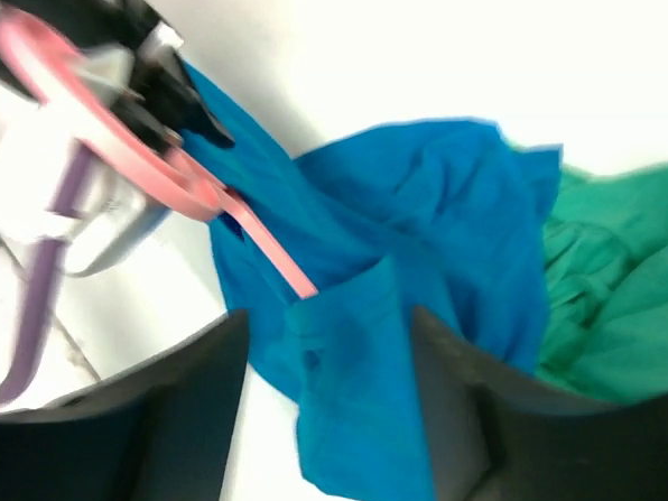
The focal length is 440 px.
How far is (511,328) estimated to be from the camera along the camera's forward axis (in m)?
0.34

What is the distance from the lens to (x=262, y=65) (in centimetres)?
45.4

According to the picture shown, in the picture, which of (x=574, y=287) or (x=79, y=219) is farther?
(x=574, y=287)

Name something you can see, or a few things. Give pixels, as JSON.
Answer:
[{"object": "hanger", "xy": [152, 172]}]

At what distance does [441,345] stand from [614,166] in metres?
0.42

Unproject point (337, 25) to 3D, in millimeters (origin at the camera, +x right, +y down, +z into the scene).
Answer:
(4, -236, 467)

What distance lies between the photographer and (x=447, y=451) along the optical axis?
7.2cm

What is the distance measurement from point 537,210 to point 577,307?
0.09m

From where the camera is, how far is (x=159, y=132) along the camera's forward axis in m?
0.15

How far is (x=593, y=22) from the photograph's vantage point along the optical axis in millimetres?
468

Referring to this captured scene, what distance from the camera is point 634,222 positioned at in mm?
387

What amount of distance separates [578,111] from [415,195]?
208 mm

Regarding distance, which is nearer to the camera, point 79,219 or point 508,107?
point 79,219

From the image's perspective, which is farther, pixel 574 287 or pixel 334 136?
pixel 334 136

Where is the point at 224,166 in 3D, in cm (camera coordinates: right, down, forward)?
(-6.5, -5.0, 26.4)

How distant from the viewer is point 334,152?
16.30 inches

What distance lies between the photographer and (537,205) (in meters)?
0.36

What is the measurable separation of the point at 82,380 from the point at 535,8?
0.57 metres
